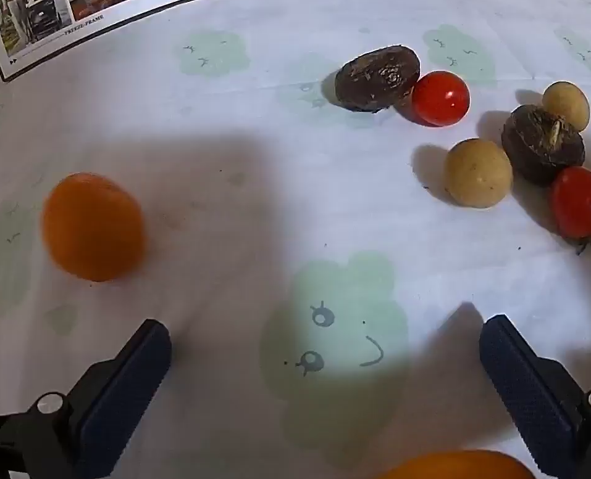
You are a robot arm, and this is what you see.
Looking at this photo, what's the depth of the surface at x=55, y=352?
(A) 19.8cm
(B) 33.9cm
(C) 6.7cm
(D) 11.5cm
D
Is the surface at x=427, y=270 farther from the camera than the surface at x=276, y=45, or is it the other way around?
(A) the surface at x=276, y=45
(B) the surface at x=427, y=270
A
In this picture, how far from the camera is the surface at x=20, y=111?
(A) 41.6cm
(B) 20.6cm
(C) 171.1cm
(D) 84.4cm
B
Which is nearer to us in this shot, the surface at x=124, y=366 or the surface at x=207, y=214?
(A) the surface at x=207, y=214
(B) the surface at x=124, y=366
B
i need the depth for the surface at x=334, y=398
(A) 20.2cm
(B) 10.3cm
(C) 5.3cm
B
